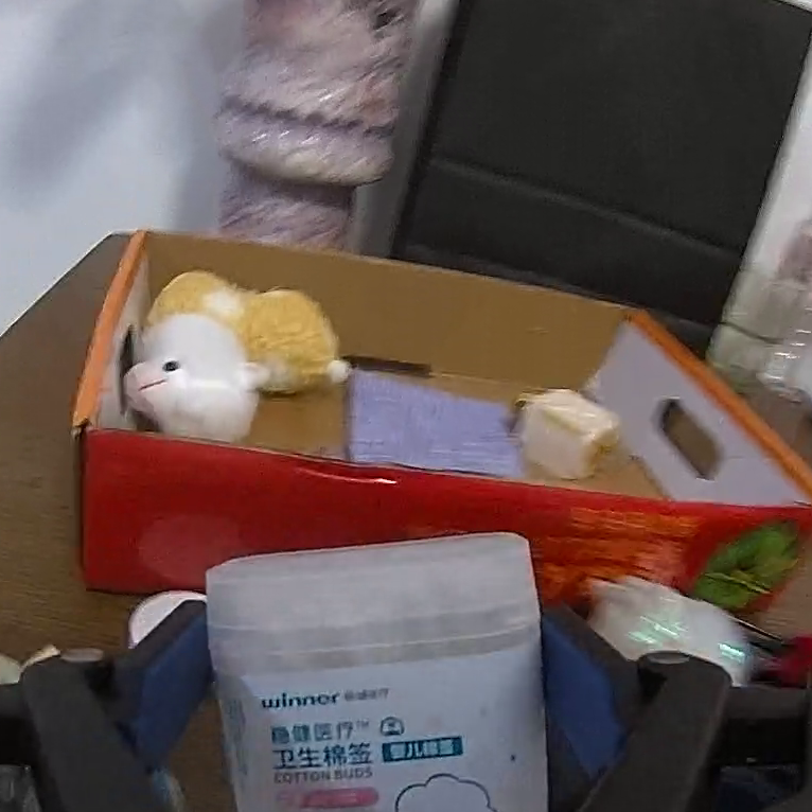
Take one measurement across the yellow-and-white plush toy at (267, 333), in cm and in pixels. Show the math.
Physical span: about 10.9 cm
Edges: (169, 280), (346, 376)
Span in the image = sqrt((346 - 169)^2 + (376 - 280)^2) = 201 px
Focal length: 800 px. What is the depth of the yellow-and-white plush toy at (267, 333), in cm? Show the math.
Distance = focal length * physical span / span in the image = 800 * 10.9 / 201 = 43.4 cm
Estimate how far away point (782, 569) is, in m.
0.341
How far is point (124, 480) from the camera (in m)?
0.252
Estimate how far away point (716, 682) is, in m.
0.091
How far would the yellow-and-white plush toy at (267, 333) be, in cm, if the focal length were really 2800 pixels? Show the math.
Distance = focal length * physical span / span in the image = 2800 * 10.9 / 201 = 151.8 cm
